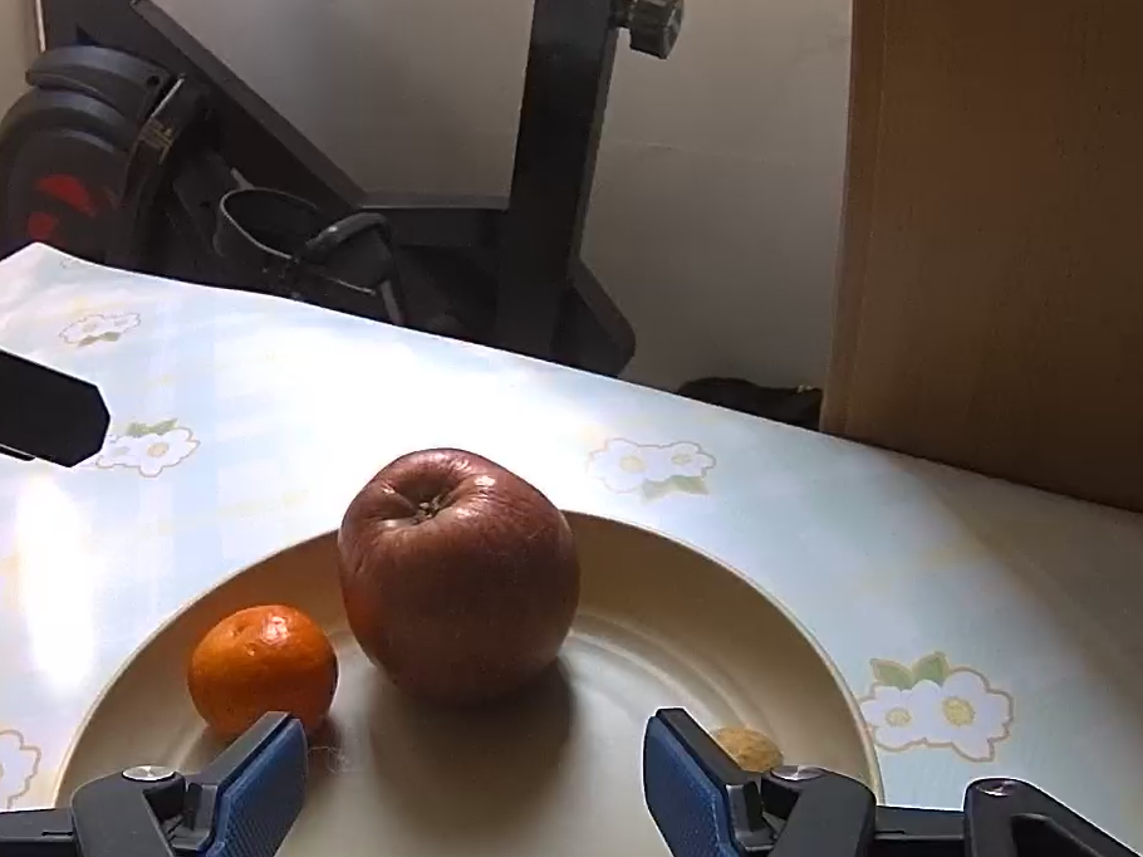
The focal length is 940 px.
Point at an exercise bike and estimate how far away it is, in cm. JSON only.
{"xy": [271, 133], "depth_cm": 82.5}
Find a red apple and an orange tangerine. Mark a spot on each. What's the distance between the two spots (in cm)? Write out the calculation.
Red apple: at (459, 589), depth ~ 21.8 cm
Orange tangerine: at (264, 669), depth ~ 22.9 cm
Gap across the image ~ 5.4 cm
Depth gap = 22.9 - 21.8 = 1.1 cm
Distance = sqrt(gap across the image**2 + depth gap**2) = sqrt(5.4**2 + 1.1**2) = 5.5 cm
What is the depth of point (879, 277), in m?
0.318
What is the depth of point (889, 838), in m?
0.085
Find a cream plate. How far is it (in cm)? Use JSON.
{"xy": [720, 625], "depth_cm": 24.1}
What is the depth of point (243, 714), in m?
0.231
